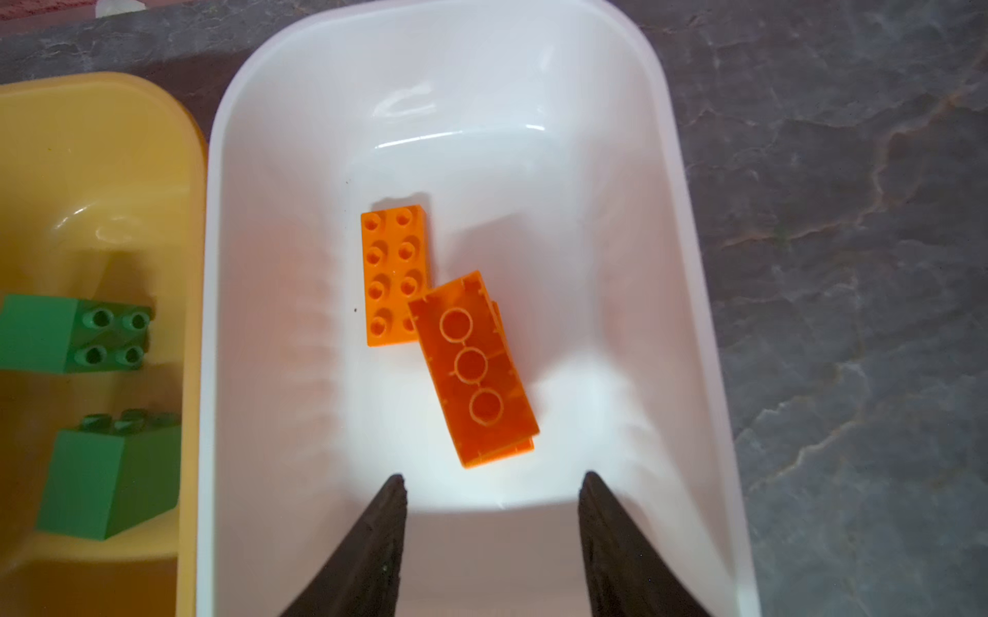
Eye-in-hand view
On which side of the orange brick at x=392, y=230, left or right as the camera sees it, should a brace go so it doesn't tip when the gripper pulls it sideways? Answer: right
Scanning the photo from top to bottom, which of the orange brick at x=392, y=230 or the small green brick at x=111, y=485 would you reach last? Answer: the small green brick
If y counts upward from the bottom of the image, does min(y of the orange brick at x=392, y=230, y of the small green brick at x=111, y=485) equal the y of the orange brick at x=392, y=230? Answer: no
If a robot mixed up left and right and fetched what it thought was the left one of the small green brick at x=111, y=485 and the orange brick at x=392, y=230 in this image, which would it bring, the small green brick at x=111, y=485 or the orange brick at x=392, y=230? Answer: the orange brick
